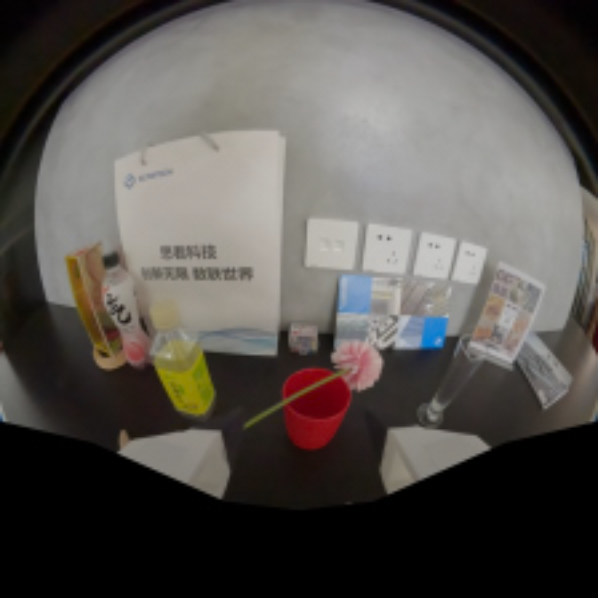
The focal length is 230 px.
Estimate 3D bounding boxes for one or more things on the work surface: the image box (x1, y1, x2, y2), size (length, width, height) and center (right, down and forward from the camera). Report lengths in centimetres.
yellow drink bottle: [150, 302, 216, 419], [6.2, 3.2, 17.0], [-13.5, 8.9, 24.0] cm

